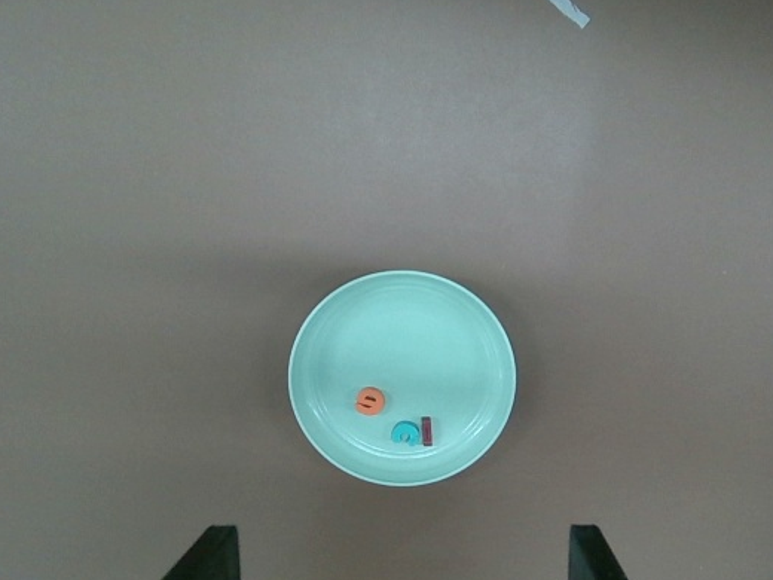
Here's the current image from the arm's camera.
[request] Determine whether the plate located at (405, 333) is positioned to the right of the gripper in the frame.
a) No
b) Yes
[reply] a) No
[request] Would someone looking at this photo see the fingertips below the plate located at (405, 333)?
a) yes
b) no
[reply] a) yes
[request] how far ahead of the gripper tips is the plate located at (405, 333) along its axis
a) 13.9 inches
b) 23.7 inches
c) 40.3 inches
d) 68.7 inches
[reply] a) 13.9 inches
